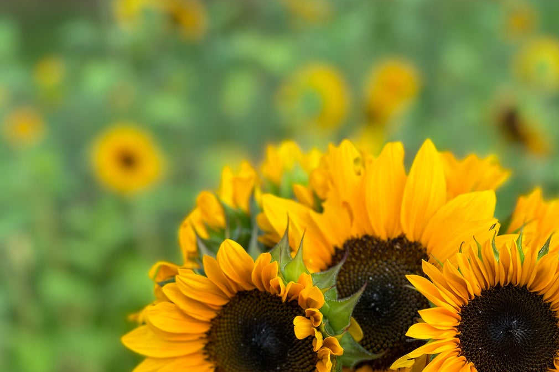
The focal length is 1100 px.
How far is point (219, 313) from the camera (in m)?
0.552
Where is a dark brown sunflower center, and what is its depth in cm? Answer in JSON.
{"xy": [382, 292], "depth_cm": 54.7}
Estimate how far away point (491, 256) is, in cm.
51.0
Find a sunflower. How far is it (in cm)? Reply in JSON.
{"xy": [381, 249], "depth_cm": 56.2}
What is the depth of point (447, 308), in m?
0.504
